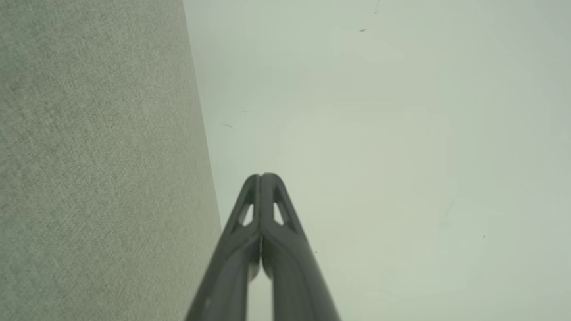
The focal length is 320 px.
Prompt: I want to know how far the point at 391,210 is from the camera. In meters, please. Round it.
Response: 0.65 m from the camera.

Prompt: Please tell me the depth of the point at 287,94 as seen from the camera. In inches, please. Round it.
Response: Its depth is about 23 in.

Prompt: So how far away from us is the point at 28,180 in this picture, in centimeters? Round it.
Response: 15 cm, roughly.

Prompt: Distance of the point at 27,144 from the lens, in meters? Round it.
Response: Roughly 0.15 m.

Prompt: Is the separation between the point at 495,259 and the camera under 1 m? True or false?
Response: true

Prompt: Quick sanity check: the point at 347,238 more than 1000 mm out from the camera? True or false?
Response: false

